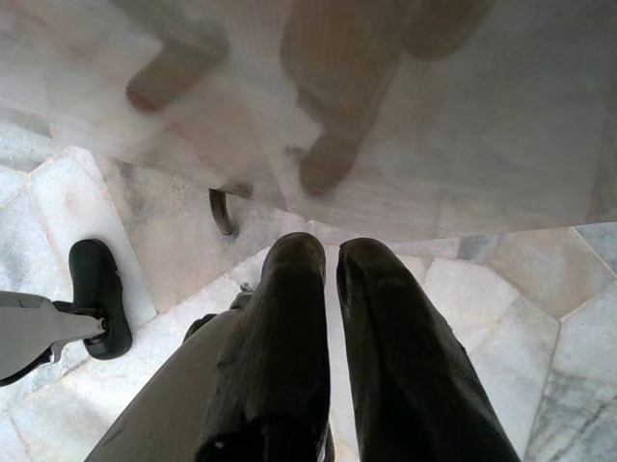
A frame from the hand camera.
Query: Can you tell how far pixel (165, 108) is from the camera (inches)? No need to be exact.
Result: about 6 inches
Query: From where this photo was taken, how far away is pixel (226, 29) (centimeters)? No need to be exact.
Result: about 9 centimeters
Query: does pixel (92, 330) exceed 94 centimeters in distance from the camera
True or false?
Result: false
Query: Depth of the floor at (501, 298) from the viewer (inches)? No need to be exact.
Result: about 26 inches
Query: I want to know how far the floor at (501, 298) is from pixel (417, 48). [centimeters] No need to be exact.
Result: about 68 centimeters
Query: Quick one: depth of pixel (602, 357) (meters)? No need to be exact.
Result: about 0.66 meters
